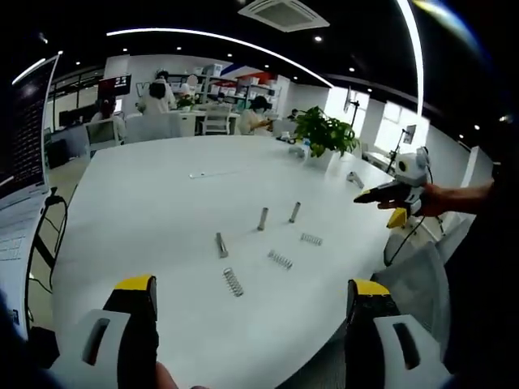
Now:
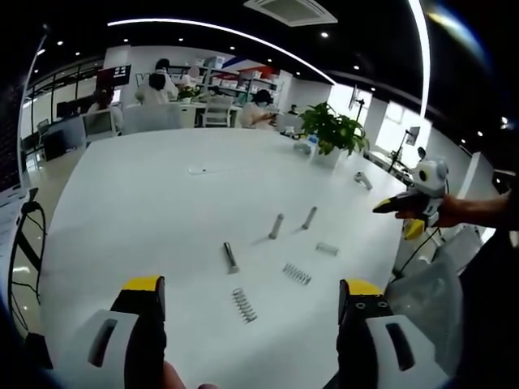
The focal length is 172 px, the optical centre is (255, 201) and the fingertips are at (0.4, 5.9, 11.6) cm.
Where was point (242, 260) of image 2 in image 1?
[231, 247]
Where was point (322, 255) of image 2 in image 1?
[306, 245]
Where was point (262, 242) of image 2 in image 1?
[251, 234]
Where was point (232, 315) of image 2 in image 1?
[222, 291]
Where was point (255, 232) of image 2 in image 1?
[245, 226]
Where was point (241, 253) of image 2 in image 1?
[231, 241]
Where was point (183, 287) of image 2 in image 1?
[178, 272]
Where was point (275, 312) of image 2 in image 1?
[260, 290]
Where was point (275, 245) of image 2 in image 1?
[262, 236]
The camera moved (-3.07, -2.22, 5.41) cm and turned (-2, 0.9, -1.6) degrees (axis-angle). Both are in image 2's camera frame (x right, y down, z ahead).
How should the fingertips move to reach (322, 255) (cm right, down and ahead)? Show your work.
Same point in image 1: (306, 245)
Lens distortion: too large to triangulate
Depth ≈ 33.0 cm
Right of the camera ≈ 14.2 cm
Down from the camera ≈ 11.4 cm
Offset = (right, down, depth) - fingertips = (14.2, 11.4, 33.0) - (0.4, 5.9, 11.6) = (13.8, 5.5, 21.4) cm
Would the fingertips close on that exact spot? no
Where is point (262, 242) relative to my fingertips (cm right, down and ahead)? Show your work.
Same point in image 1: (251, 234)
Lens distortion: small
Corrected for the turn = (251, 234) rotated by (2, -0.9, 1.6) degrees = (247, 228)
Disparity in x = 247 - 262 = -15 px
Pixels from centre = 247 - 255 = -8 px
Depth = (focal length * move right - pixels from centre * move ahead) / disparity = (172 * (-3.07) - (-8) * 5.41) / (-15) = (-528.04 - (-43.28)) / (-15) = -484.76 / (-15) = 32.3 cm
Right of the camera = (x - centre x) * depth / focal length = (262 - 255) * 32.3 / 172 = 1.3 cm
Down from the camera = (y - centre y) * depth / focal length = (242 - 201) * 32.3 / 172 = 7.7 cm
Offset = (right, down, depth) - fingertips = (1.3, 7.7, 32.3) - (0.4, 5.9, 11.6) = (0.9, 1.8, 20.7) cm
Would the fingertips close on that exact spot? no
